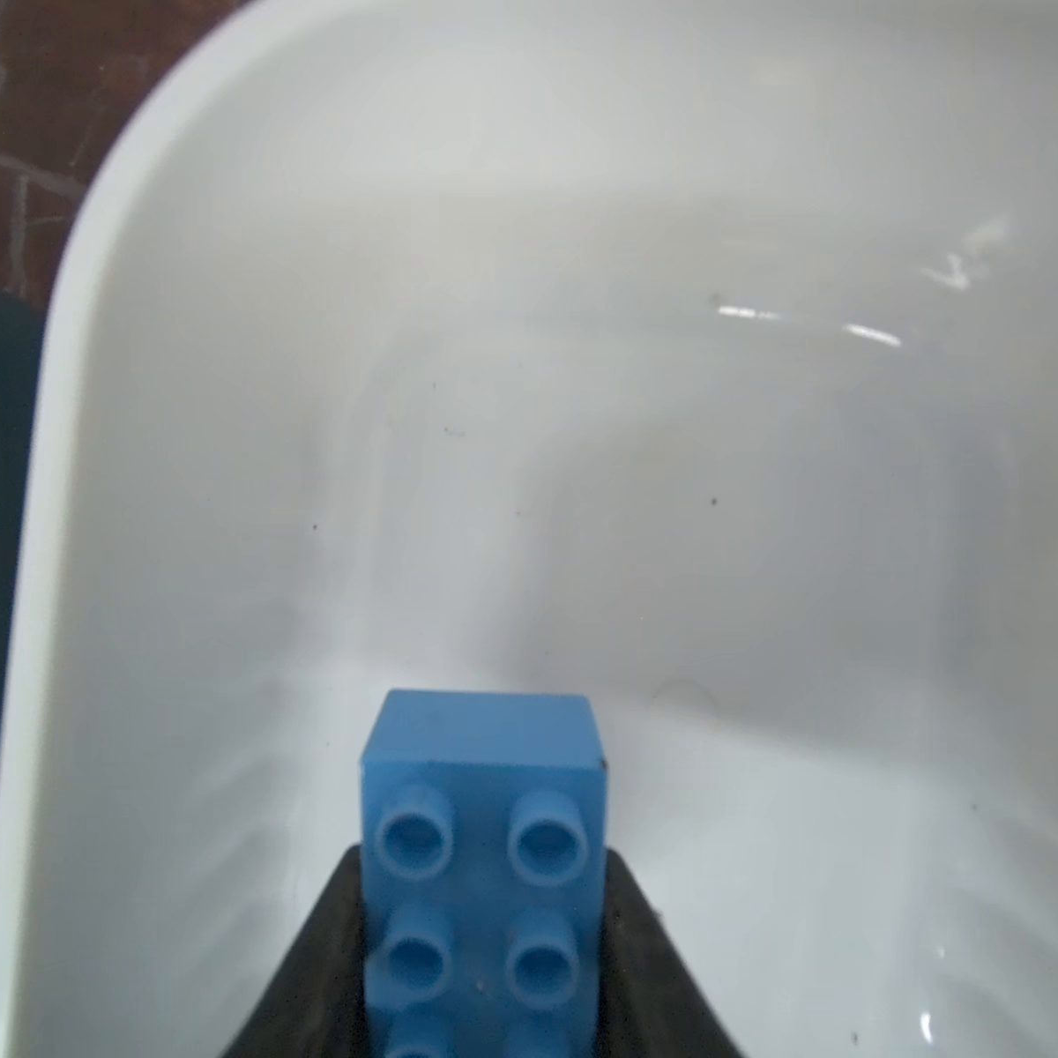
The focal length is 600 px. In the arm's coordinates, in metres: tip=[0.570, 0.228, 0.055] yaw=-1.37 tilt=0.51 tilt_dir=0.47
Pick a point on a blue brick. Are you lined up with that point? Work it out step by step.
Blue brick: pixel (479, 825)
Where the gripper would land: (465, 874)
Error right in the picture ~ 0.005 m
Error up in the picture ~ 0.015 m
Picture right, in the arm's axes = (cos(yaw), sin(yaw)) = (cos(-1.37), sin(-1.37)) = (0.199, -0.980)
Picture up, in the arm's axes = (-sin(yaw), cos(yaw)) = (0.980, 0.199)
Move = error right * picture right + error up * picture up = 0.005 * (0.199, -0.980) + 0.015 * (0.980, 0.199) = (0.016, -0.002) m
Goal = tip + move = (0.570, 0.228) + (0.016, -0.002) = (0.586, 0.226) m
Distance to move = sqrt(0.016**2 + (-0.002)**2) = 0.016 m
Lined up (within 0.02 m)? 0.016 < 0.02, so yes
